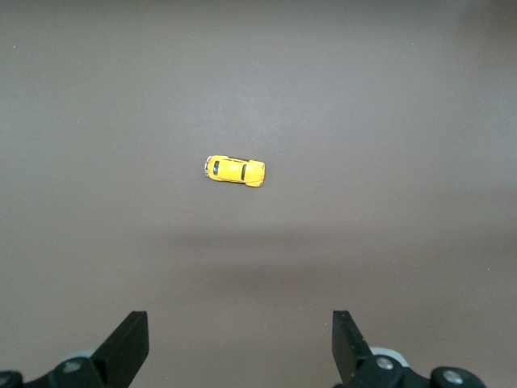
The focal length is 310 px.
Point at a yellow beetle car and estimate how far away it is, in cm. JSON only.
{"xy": [223, 169], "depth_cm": 56.1}
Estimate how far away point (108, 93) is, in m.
0.575
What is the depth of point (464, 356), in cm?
63.1
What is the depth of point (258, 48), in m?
0.570
